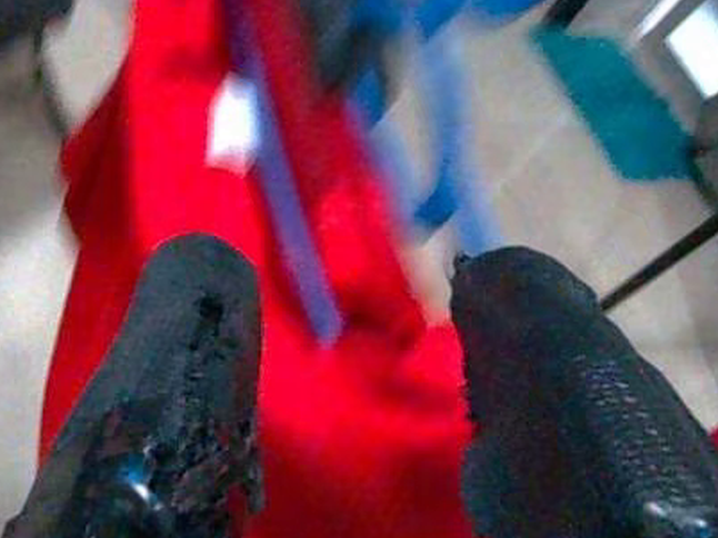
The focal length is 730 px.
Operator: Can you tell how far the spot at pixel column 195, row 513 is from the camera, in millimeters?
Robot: 63mm
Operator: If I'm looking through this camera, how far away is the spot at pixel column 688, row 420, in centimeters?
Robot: 7.0cm
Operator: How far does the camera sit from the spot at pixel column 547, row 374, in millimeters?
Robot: 76mm
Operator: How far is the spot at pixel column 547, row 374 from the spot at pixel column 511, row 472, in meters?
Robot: 0.011m
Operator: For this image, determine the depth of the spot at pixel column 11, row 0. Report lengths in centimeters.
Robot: 78.5cm
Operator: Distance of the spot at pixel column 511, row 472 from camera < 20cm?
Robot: yes
